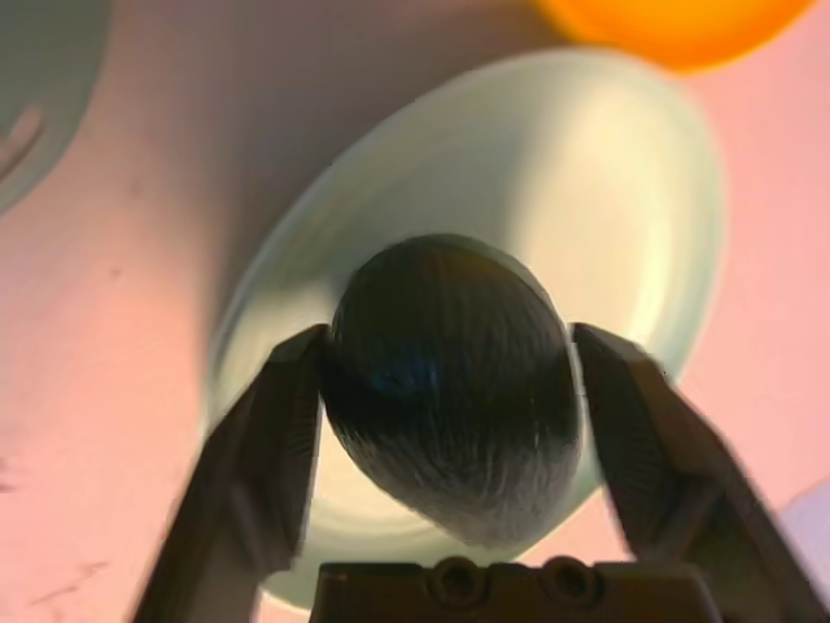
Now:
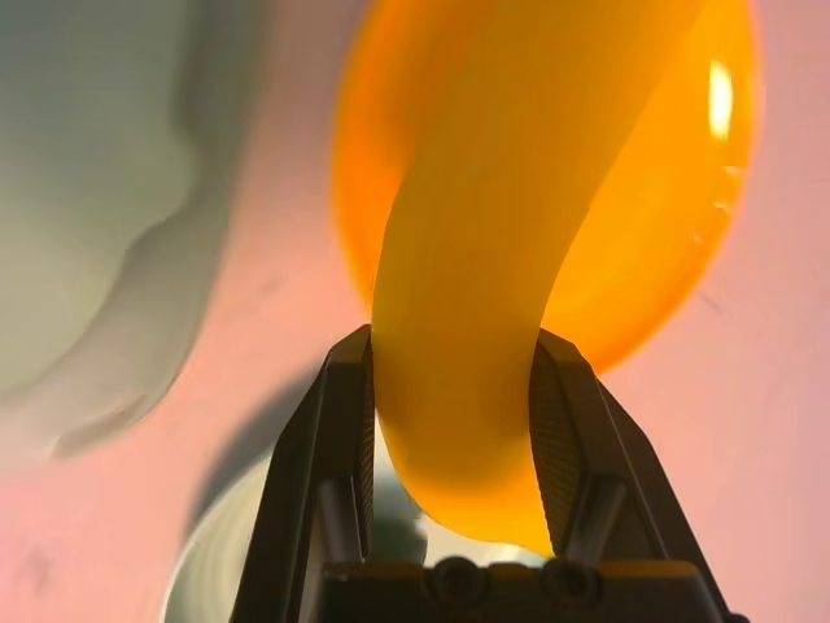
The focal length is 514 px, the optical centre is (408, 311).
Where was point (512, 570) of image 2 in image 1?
on the gripper
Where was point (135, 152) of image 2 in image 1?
out of view
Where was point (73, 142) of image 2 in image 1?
out of view
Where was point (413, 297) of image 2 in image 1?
out of view
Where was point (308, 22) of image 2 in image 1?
out of view
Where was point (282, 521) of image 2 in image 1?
on the gripper
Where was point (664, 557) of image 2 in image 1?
on the gripper
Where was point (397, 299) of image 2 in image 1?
out of view
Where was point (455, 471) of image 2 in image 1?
out of view
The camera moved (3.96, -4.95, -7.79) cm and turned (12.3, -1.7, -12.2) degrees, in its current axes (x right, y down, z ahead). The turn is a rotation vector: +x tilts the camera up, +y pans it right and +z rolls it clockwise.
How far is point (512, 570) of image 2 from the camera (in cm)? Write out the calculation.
Match in image 1: it moves with the camera, so can't triangulate
Estimated depth ≈ 6.2 cm
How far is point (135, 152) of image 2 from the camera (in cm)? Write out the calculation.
Match in image 1: out of view, so can't triangulate
Estimated depth ≈ 15.3 cm
